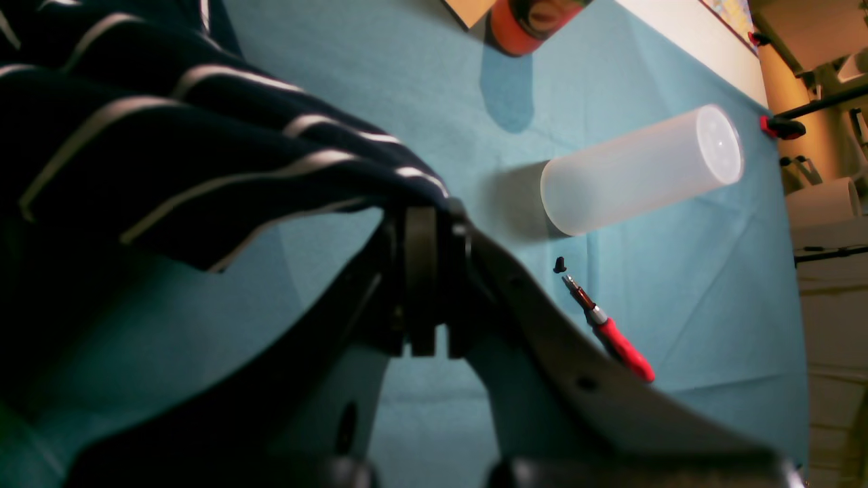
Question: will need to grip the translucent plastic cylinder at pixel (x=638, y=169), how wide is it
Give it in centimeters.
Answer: Looks like 6.4 cm.

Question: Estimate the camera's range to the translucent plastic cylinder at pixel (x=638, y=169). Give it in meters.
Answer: 0.285 m from the camera.

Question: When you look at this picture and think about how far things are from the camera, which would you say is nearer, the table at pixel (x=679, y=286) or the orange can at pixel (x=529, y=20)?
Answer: The orange can is nearer the lens.

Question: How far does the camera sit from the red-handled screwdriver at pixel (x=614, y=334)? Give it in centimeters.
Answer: Roughly 37.0 cm from the viewpoint.

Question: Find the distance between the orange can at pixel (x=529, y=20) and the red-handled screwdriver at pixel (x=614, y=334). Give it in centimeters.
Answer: My estimate is 30.6 cm.

